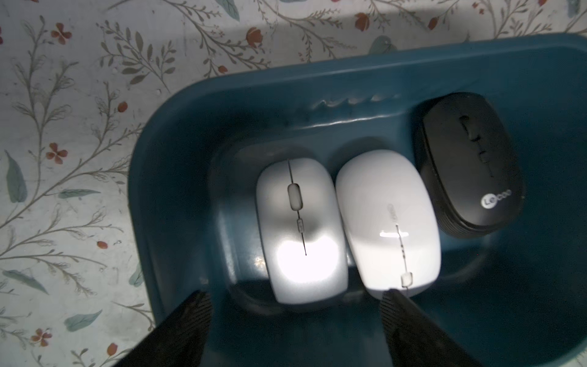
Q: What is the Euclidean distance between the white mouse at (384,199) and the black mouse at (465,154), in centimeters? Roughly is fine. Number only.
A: 6
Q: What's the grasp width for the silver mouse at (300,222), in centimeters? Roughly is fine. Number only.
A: 6
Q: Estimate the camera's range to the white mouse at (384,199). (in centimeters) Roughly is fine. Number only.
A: 13
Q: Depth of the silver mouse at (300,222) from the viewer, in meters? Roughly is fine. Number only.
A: 0.13
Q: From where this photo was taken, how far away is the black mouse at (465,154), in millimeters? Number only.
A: 134
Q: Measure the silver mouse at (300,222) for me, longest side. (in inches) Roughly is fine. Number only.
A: 4
